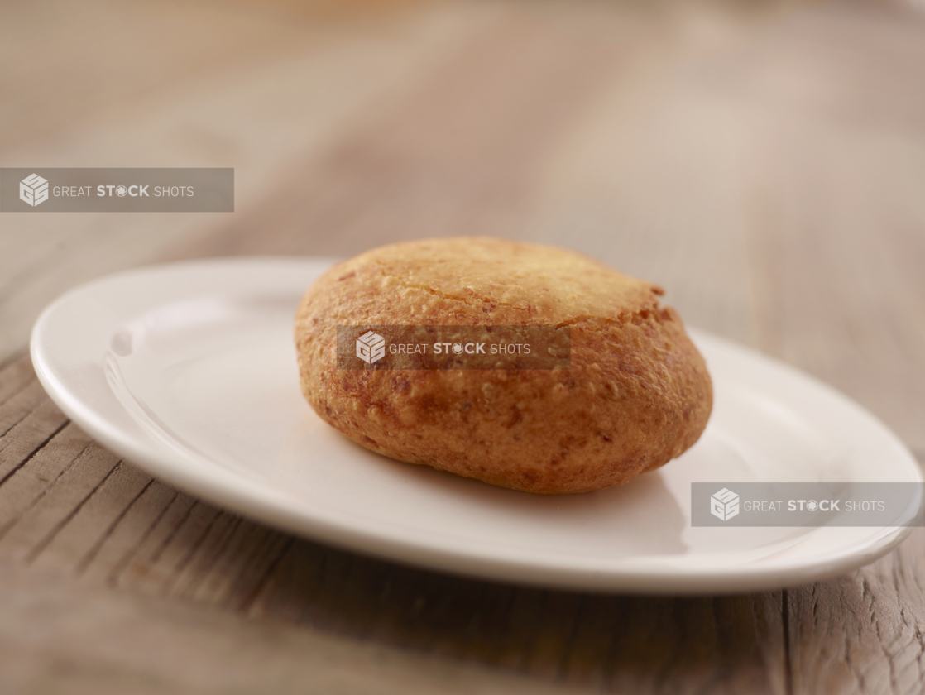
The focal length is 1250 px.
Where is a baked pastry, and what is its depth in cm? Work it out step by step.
Location: (506, 408)
Edge pixels: (295, 327), (710, 400)
Size in pixels = √((710 - 295)² + (400 - 327)²) = 421 px
True size ≈ 8.8 cm
Depth = focal length × true size / size in pixels = 1250 × 8.8 / 421 = 26.1 cm
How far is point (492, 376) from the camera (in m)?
0.25
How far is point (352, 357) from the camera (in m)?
0.26
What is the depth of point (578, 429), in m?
0.25
